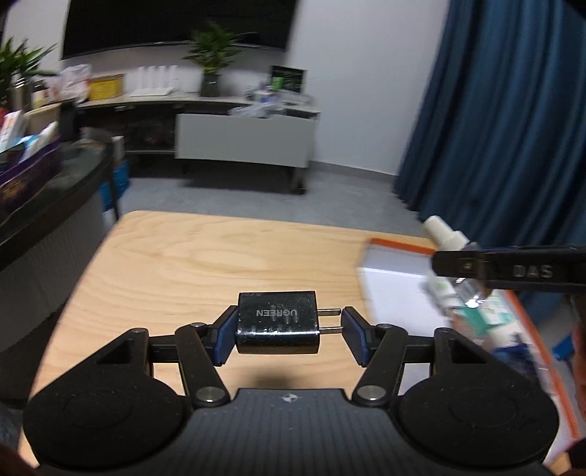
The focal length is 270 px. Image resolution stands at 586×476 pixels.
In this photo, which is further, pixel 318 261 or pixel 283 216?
pixel 283 216

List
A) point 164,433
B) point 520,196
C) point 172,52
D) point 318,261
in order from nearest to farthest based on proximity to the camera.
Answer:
1. point 164,433
2. point 318,261
3. point 520,196
4. point 172,52

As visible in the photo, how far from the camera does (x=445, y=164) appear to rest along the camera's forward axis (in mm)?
1289

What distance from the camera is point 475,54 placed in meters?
0.932

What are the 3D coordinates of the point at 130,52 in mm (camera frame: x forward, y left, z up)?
(1050, 942, 1149)

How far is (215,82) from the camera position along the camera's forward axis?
1130 millimetres

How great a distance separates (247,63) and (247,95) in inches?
11.00

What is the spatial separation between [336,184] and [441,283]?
142.9 cm

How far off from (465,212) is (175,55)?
1.784 meters

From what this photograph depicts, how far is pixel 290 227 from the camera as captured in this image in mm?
432

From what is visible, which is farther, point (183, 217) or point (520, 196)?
point (520, 196)

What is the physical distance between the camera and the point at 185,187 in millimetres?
1279

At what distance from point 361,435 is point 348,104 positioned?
5.822 ft

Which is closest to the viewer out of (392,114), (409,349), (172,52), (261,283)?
(409,349)

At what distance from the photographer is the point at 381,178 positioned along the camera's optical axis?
1.856 meters

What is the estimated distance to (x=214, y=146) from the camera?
3.647ft

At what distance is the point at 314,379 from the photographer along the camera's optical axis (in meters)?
0.232

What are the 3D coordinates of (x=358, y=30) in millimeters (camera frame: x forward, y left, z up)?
(1192, -386, 1302)

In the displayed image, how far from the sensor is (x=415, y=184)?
1.540m

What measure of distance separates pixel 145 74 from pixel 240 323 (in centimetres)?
164.7

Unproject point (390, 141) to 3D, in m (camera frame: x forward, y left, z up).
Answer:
(1.684, -0.665, 0.748)

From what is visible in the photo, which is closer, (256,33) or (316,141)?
(256,33)

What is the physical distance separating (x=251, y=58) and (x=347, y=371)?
1.609 meters
